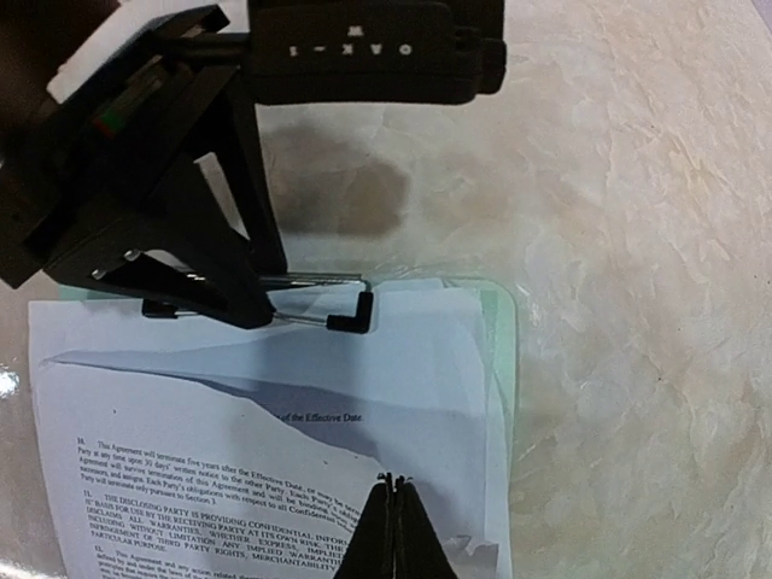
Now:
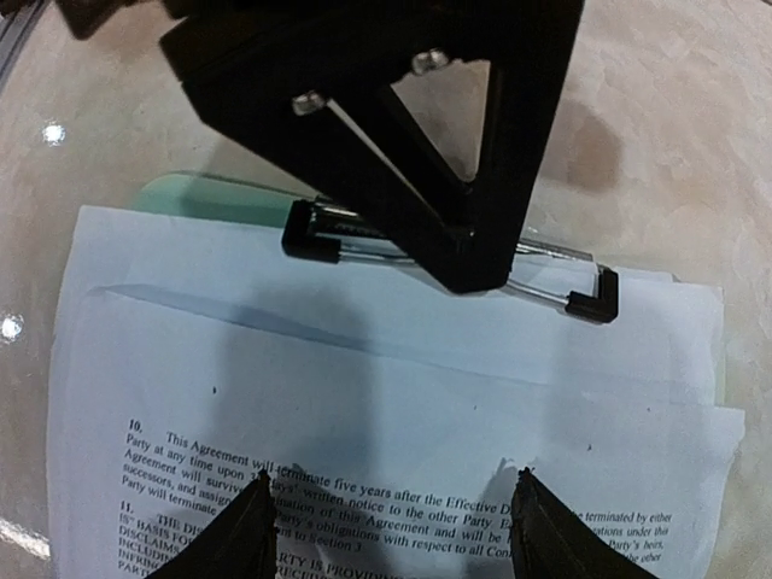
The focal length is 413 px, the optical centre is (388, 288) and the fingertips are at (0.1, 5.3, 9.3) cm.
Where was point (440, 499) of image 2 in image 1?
[247, 471]
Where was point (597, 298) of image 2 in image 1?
[354, 316]
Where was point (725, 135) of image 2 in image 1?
[526, 137]
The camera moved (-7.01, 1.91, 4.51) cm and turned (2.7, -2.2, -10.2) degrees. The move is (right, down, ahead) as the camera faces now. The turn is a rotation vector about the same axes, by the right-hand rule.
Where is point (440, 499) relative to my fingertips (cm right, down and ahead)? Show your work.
In image 1: (247, 471)
Lens distortion: too large to triangulate
Depth ≈ 9.8 cm
Right of the camera ≈ 1.4 cm
Down from the camera ≈ 5.5 cm
Offset = (right, down, depth) - fingertips = (1.4, 5.5, 9.8) - (0.1, 5.3, 9.3) = (1.3, 0.2, 0.5) cm
Between the fingers? yes
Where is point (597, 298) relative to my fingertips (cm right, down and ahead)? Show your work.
In image 1: (354, 316)
Lens distortion: too large to triangulate
Depth ≈ 10.8 cm
Right of the camera ≈ 6.0 cm
Down from the camera ≈ 0.3 cm
Offset = (right, down, depth) - fingertips = (6.0, 0.3, 10.8) - (0.1, 5.3, 9.3) = (5.9, -5.0, 1.5) cm
Between the fingers? no
